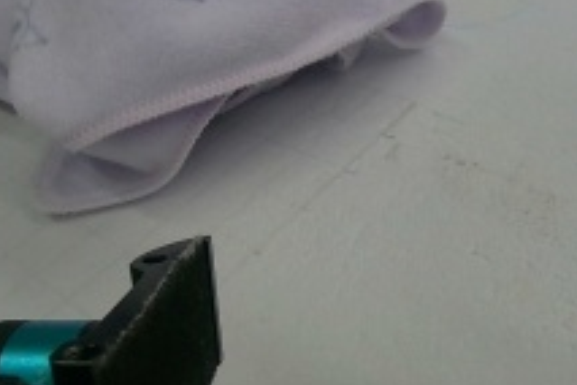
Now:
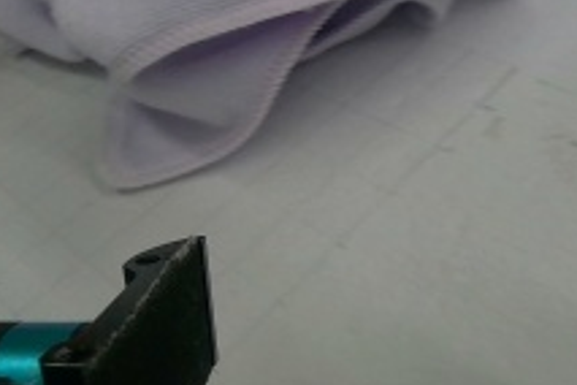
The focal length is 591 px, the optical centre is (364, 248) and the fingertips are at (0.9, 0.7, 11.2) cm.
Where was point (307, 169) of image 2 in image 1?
[229, 194]
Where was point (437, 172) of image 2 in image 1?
[343, 190]
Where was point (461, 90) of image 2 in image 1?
[368, 123]
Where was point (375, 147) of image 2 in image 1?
[290, 173]
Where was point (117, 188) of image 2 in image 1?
[64, 216]
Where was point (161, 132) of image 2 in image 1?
[98, 171]
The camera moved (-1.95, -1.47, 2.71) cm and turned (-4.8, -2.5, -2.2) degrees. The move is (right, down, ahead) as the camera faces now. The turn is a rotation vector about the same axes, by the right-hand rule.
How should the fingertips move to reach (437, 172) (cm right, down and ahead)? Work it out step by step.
Match in image 1: (343, 190)
Lens distortion: small
Without the rotation = (343, 190) rotated by (4.8, 2.5, 2.2) degrees = (372, 139)
Shift in x = 372 - 437 = -65 px
Pixels from centre = 372 - 364 = 8 px
Depth = (focal length · move right - pixels from centre · move ahead) / shift = (591 · (-1.95) - 8 · 2.71) / (-65) = (-1152.45 - 21.68) / (-65) = -1174.13 / (-65) = 18.1 cm
Right of the camera = (x - centre x) · depth / focal length = (437 - 364) · 18.1 / 591 = 2.2 cm
Down from the camera = (y - centre y) · depth / focal length = (172 - 248) · 18.1 / 591 = -2.3 cm
Offset = (right, down, depth) - fingertips = (2.2, -2.3, 18.1) - (0.9, 0.7, 11.2) = (1.3, -3.0, 6.9) cm
Would closing now pinch that exact spot? no
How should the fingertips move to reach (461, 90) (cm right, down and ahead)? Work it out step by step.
Match in image 1: (368, 123)
Lens distortion: small
Without the rotation = (368, 123) rotated by (4.8, 2.5, 2.2) degrees = (400, 71)
Shift in x = 400 - 461 = -61 px
Pixels from centre = 400 - 364 = 36 px
Depth = (focal length · move right - pixels from centre · move ahead) / shift = (591 · (-1.95) - 36 · 2.71) / (-61) = (-1152.45 - 97.56) / (-61) = -1250.01 / (-61) = 20.5 cm
Right of the camera = (x - centre x) · depth / focal length = (461 - 364) · 20.5 / 591 = 3.4 cm
Down from the camera = (y - centre y) · depth / focal length = (90 - 248) · 20.5 / 591 = -5.5 cm
Offset = (right, down, depth) - fingertips = (3.4, -5.5, 20.5) - (0.9, 0.7, 11.2) = (2.5, -6.2, 9.3) cm
Would closing now pinch that exact spot? no
